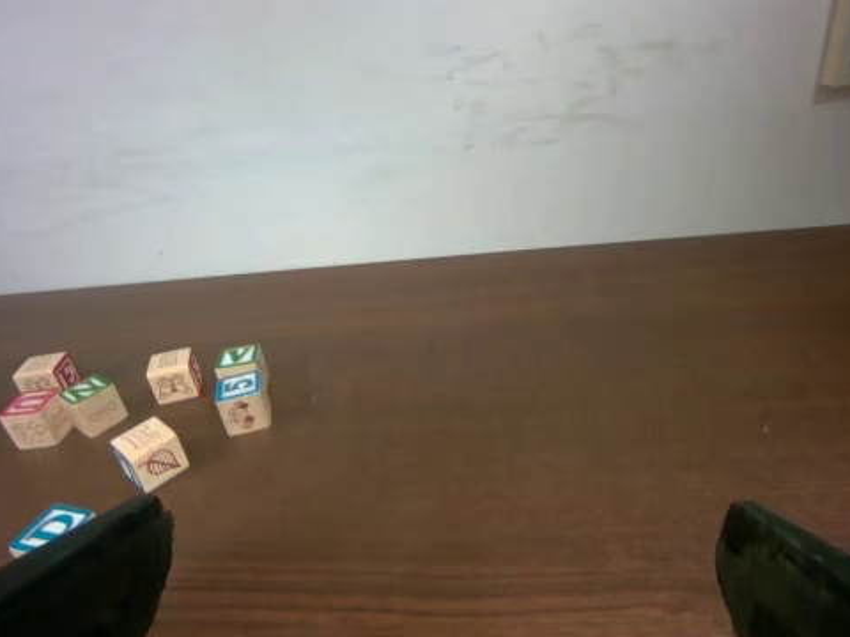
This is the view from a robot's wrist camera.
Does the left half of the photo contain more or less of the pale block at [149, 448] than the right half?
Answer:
more
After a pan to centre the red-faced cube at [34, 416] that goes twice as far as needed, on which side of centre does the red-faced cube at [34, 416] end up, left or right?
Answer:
right
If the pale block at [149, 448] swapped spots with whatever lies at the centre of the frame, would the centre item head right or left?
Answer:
left
